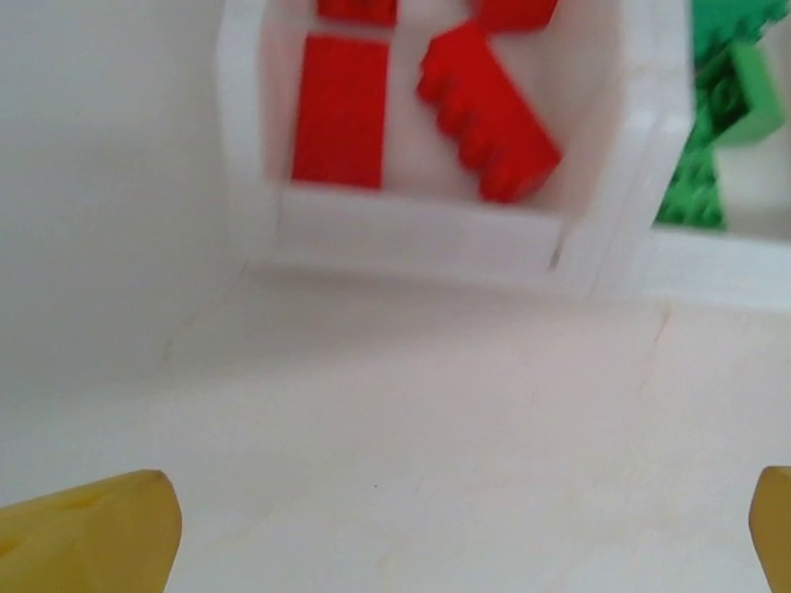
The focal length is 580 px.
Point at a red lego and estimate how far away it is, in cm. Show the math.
Location: (506, 144)
Edges: (452, 136), (519, 92)
Size in the image = sqrt((519 - 452)^2 + (136 - 92)^2) = 80 px
Real size ≈ 3.1 cm
Depth = focal length * real size / size in the image = 580 * 3.1 / 80 = 22.5 cm
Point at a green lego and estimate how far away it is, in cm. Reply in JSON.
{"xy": [733, 9], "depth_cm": 23.7}
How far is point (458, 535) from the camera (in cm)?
20.3
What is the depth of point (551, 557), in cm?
20.7
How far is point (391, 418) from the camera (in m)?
0.21
